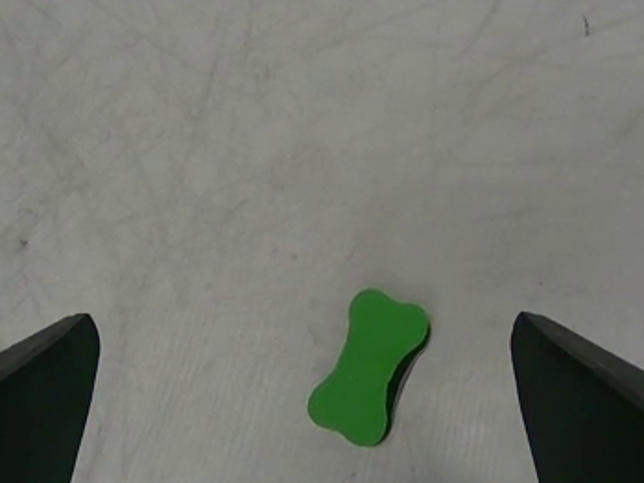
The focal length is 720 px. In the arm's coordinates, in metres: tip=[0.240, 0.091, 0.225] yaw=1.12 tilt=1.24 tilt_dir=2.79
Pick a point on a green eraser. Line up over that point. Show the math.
Green eraser: pixel (353, 404)
Going straight down, the gripper lands at: (428, 427)
Error right in the image: about -0.033 m
Error up in the image: about 0.010 m
Image right, in the arm's axes = (cos(yaw), sin(yaw)) = (cos(1.12), sin(1.12)) = (0.436, 0.900)
Image up, in the arm's axes = (-sin(yaw), cos(yaw)) = (-0.900, 0.436)
Move = error right * image right + error up * image up = -0.033 * (0.436, 0.900) + 0.010 * (-0.900, 0.436) = (-0.023, -0.025) m
Goal = tip + move = (0.240, 0.091) + (-0.023, -0.025) = (0.217, 0.066) m
Length of the move = sqrt((-0.023)^2 + (-0.025)^2) = 0.034 m
Lined up already (within 0.02 m)? 0.034 >= 0.02, so no
